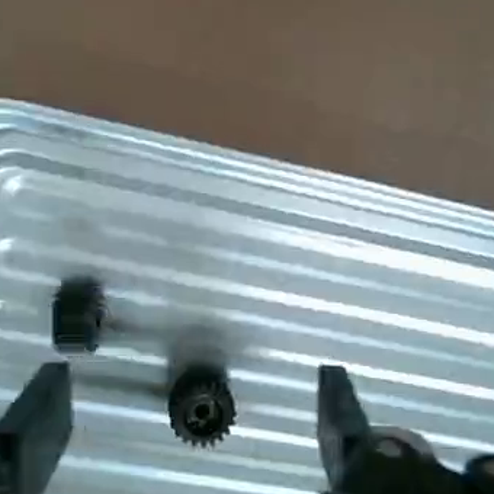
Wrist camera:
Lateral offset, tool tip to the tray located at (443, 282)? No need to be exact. Should be 8 centimeters to the right.
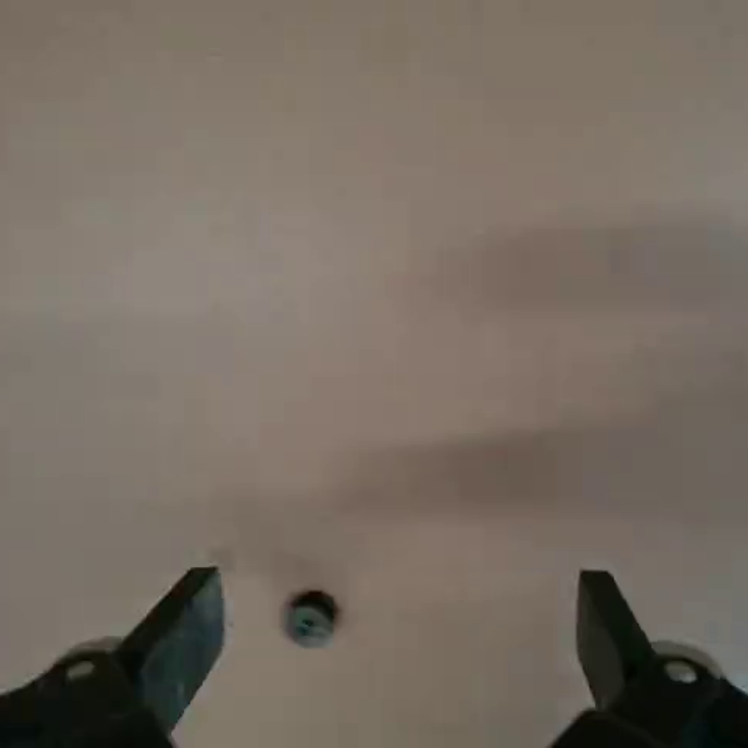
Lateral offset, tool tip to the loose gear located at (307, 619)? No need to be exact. Should be 5 centimeters to the left.
